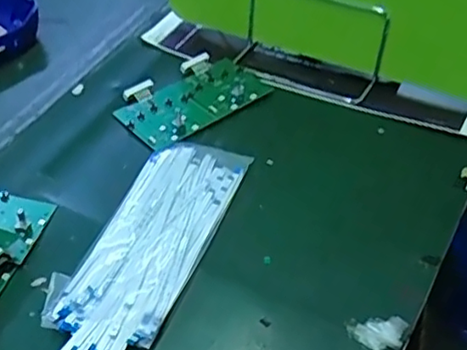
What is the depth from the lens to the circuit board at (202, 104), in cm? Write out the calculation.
Edge pixels: (132, 133), (254, 75)
Actual size across the view ≈ 14.2 cm
Apparent size = √((254 − 132)² + (133 − 75)²) = 135 px
Focal length ≈ 620 px
Depth = focal length × actual size ÷ apparent size = 620 × 14.2 ÷ 135 = 65.2 cm
